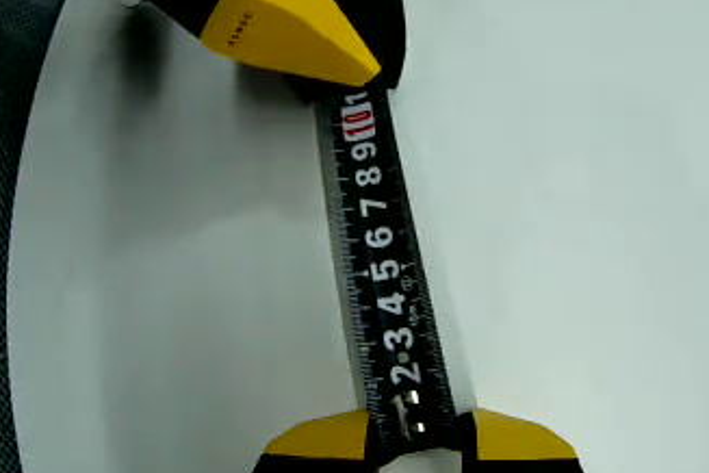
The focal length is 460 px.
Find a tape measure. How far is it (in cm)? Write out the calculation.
Location: (389, 320)
Opposite edges: (338, 283), (421, 265)
Size in the image = √((421 - 338)² + (283 - 265)²) = 85 px
Physical size ≈ 2.3 cm
Depth = focal length × physical size / size in the image = 460 × 2.3 / 85 = 12.4 cm
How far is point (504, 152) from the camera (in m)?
0.155
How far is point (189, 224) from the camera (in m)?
0.149
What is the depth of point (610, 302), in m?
0.136
